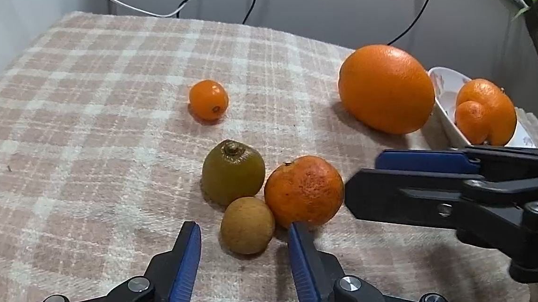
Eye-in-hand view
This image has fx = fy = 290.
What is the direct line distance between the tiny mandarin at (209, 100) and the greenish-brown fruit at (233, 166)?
5.9 cm
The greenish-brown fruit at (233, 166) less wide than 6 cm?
Yes
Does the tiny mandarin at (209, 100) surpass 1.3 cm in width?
Yes
